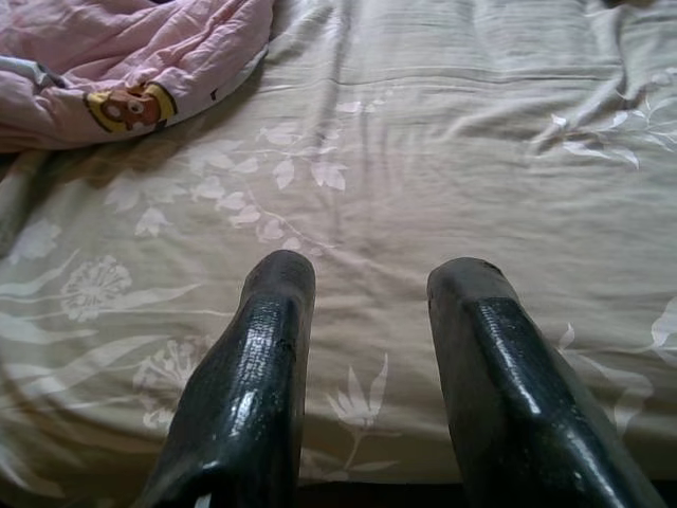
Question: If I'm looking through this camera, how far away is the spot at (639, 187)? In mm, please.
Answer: It's about 384 mm away.

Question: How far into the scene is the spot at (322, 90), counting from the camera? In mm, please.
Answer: 465 mm or so.

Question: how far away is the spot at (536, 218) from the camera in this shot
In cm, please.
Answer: The camera is 37.3 cm from the spot at (536, 218).

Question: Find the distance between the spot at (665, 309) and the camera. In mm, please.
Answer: Roughly 323 mm from the viewpoint.

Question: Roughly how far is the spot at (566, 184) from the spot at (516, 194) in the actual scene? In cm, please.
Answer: The distance is about 4.9 cm.

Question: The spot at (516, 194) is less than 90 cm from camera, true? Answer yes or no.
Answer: Yes.

